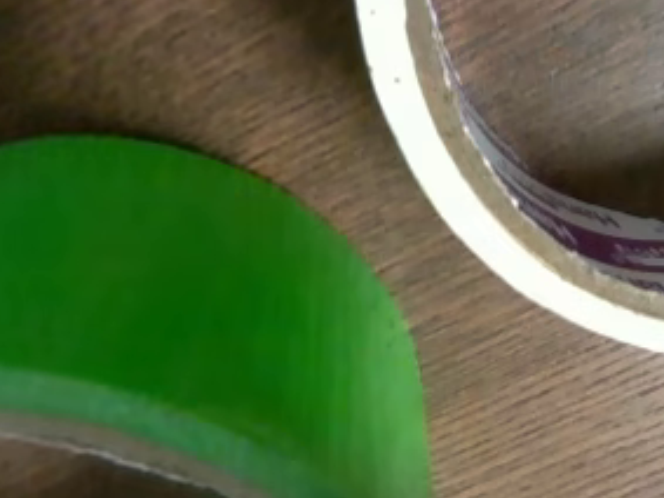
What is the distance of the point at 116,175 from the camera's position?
3.71 inches

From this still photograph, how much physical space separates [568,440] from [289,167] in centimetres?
6.5

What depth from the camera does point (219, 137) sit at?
0.341ft

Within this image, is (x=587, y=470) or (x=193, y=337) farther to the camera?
(x=587, y=470)

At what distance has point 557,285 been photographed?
0.267 ft

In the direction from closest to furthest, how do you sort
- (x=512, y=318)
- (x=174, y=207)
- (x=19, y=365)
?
(x=19, y=365) → (x=174, y=207) → (x=512, y=318)

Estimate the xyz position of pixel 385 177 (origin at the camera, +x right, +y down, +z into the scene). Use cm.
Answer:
(0.8, -1.0, 10.5)

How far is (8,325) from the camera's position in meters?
0.068

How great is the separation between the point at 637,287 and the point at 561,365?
37mm

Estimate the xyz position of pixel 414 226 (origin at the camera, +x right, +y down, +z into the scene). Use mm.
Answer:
(12, -3, 108)

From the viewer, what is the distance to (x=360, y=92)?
9.9 cm

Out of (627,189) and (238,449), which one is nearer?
(238,449)

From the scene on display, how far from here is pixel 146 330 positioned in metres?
0.071

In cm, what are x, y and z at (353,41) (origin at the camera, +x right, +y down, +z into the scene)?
(0.3, -2.6, 9.6)

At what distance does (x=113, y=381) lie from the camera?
6.4cm

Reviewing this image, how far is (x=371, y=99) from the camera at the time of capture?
10.0cm

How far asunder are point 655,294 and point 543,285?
0.013 metres

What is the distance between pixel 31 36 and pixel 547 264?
0.227ft

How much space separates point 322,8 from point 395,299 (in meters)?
0.043

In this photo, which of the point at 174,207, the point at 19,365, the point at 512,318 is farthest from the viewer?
the point at 512,318

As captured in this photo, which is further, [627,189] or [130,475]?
[130,475]

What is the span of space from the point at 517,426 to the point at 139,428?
0.076 m

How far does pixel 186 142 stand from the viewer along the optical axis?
10.5 cm
